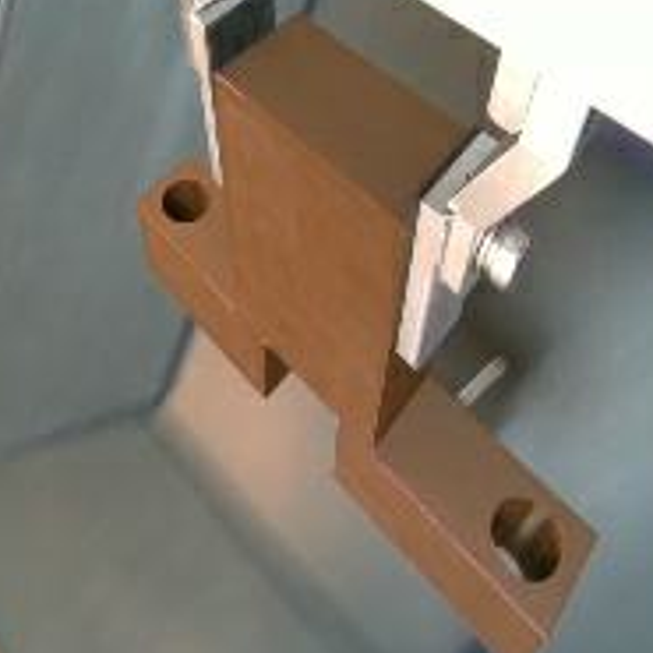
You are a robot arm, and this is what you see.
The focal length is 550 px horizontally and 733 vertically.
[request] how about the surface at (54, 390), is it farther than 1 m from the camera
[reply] No
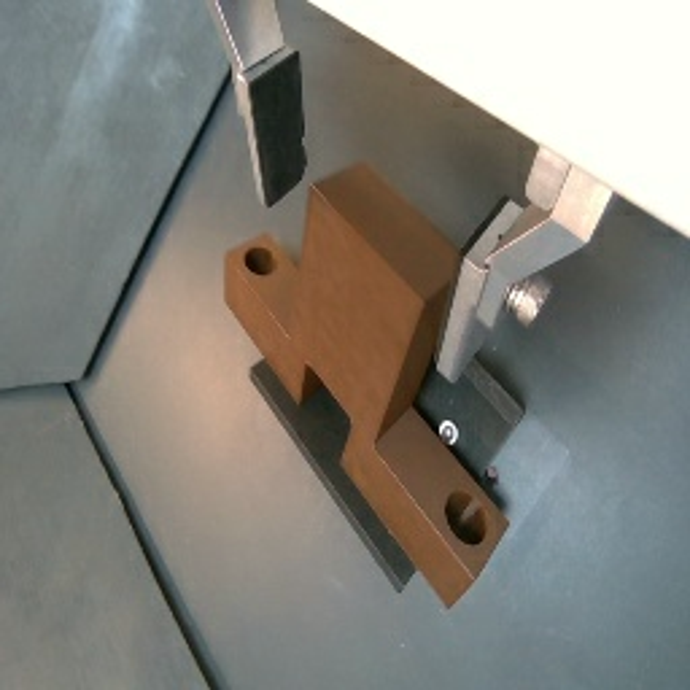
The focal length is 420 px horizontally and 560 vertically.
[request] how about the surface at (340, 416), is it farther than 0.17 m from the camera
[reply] Yes
